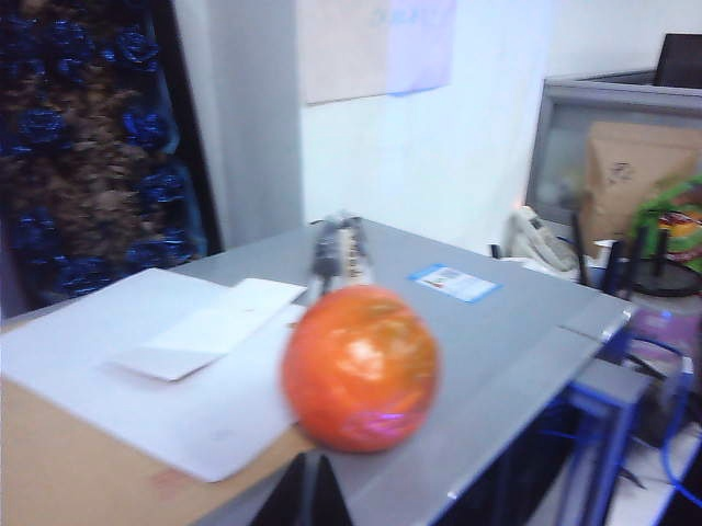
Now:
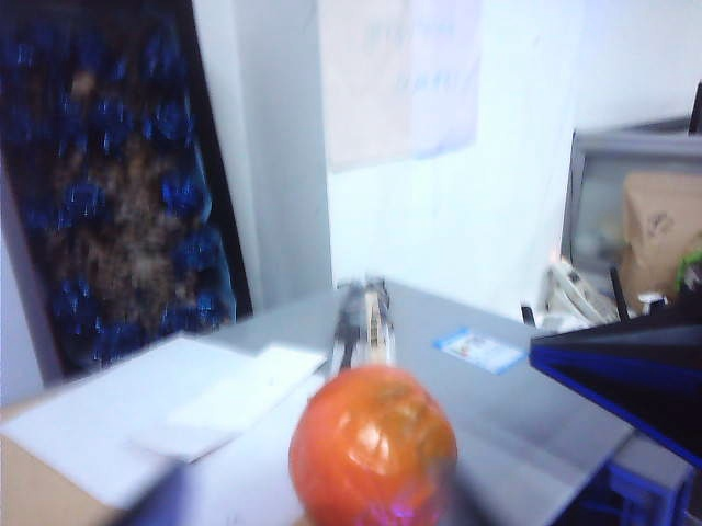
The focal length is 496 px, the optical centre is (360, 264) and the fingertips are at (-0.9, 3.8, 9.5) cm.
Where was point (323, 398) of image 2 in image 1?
[311, 316]
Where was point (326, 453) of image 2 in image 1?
[318, 363]
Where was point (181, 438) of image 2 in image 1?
[163, 361]
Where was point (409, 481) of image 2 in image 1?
[399, 386]
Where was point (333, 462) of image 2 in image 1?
[326, 372]
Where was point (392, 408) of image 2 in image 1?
[383, 322]
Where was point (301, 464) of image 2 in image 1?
[292, 375]
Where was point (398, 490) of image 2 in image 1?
[389, 394]
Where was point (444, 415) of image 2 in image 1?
[431, 330]
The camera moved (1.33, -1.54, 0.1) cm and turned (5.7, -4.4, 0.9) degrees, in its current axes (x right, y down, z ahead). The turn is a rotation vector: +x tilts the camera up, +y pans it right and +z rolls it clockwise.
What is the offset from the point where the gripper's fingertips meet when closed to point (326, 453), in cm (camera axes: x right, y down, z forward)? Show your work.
Match in image 1: (318, 363)
Lens distortion: small
Without the rotation = (318, 363) rotated by (-5.7, 4.4, -0.9) degrees = (358, 415)
Disparity in y = 415 - 453 = -38 px
Pixels from centre = 415 - 264 = 151 px
Depth = (focal length * move down - pixels from centre * move ahead) / disparity = (496 * (-1.54) - 151 * 0.1) / (-38) = (-763.84 - 15.1) / (-38) = -778.94 / (-38) = 20.5 cm
Right of the camera = (x - centre x) * depth / focal length = (326 - 360) * 20.5 / 496 = -1.4 cm
Down from the camera = (y - centre y) * depth / focal length = (453 - 264) * 20.5 / 496 = 7.8 cm
From the fingertips = (right, down, depth) - fingertips = (-1.4, 7.8, 20.5) - (-0.9, 3.8, 9.5) = (-0.5, 4.0, 11.0) cm
If I closed now, would that point be between the fingertips? no
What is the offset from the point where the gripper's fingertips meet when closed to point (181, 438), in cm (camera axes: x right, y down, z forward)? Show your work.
Match in image 1: (163, 361)
Lens distortion: small
Without the rotation = (163, 361) rotated by (-5.7, 4.4, -0.9) degrees = (204, 413)
Disparity in y = 413 - 438 = -25 px
Pixels from centre = 413 - 264 = 149 px
Depth = (focal length * move down - pixels from centre * move ahead) / disparity = (496 * (-1.54) - 149 * 0.1) / (-25) = (-763.84 - 14.9) / (-25) = -778.74 / (-25) = 31.1 cm
Right of the camera = (x - centre x) * depth / focal length = (181 - 360) * 31.1 / 496 = -11.2 cm
Down from the camera = (y - centre y) * depth / focal length = (438 - 264) * 31.1 / 496 = 10.9 cm
From the fingertips = (right, down, depth) - fingertips = (-11.2, 10.9, 31.1) - (-0.9, 3.8, 9.5) = (-10.3, 7.1, 21.6) cm
If I closed now, would that point be between the fingertips? no
